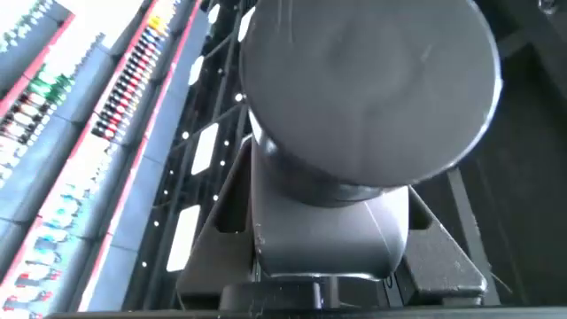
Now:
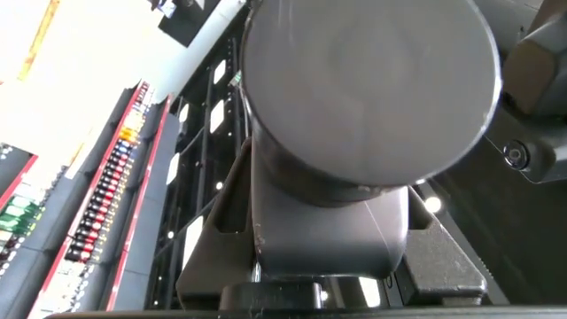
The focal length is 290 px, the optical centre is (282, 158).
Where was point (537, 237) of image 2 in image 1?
[536, 210]
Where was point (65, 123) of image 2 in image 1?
out of view
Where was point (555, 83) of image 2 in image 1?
out of view
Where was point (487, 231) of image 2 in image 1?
[490, 195]
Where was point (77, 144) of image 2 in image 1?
[119, 12]
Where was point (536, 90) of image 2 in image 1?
out of view
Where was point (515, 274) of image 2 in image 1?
[500, 237]
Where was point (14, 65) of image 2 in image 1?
out of view
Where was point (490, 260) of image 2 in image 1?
[482, 220]
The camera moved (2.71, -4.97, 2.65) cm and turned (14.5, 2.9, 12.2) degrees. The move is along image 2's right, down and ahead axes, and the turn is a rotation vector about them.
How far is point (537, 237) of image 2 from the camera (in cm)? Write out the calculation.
Match in image 1: (536, 210)
Lens distortion: small
Without the rotation = (536, 210) rotated by (-14.5, -2.9, -12.2) degrees = (537, 230)
Disparity in y = 230 − 237 = -7 px, too small to triangulate
Estimated depth ≈ 208.6 cm
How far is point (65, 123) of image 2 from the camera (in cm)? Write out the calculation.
Match in image 1: out of view, so can't triangulate
Estimated depth ≈ 73.1 cm
